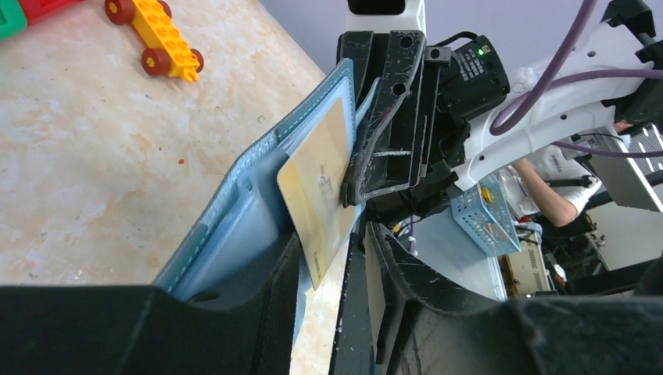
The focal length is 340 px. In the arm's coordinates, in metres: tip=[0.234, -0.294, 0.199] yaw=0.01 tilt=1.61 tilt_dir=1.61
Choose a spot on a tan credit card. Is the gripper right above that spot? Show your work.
Tan credit card: at (311, 173)
Where the gripper would land: (319, 241)
Error right in the image ≈ -0.025 m
Error up in the image ≈ 0.009 m
Image right, in the arm's axes = (cos(yaw), sin(yaw)) = (cos(0.01), sin(0.01)) = (1.000, 0.010)
Image up, in the arm's axes = (-sin(yaw), cos(yaw)) = (-0.010, 1.000)
Move = error right × image right + error up × image up = -0.025 × (1.000, 0.010) + 0.009 × (-0.010, 1.000) = (-0.025, 0.009) m
Target = tip + move = (0.234, -0.294) + (-0.025, 0.009) = (0.209, -0.285) m
Distance to move = √((-0.025)² + 0.009²) = 0.027 m
Lined up (within 0.02 m)? 0.027 ≥ 0.02, so no
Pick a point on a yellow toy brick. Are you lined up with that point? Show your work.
Yellow toy brick: at (169, 58)
Where the gripper would land: (319, 241)
Error right in the image ≈ -0.096 m
Error up in the image ≈ 0.244 m
Image right, in the arm's axes = (cos(yaw), sin(yaw)) = (cos(0.01), sin(0.01)) = (1.000, 0.010)
Image up, in the arm's axes = (-sin(yaw), cos(yaw)) = (-0.010, 1.000)
Move = error right × image right + error up × image up = -0.096 × (1.000, 0.010) + 0.244 × (-0.010, 1.000) = (-0.098, 0.243) m
Target = tip + move = (0.234, -0.294) + (-0.098, 0.243) = (0.136, -0.051) m
Distance to move = √((-0.098)² + 0.243²) = 0.262 m
Lined up (within 0.02 m)? 0.262 ≥ 0.02, so no
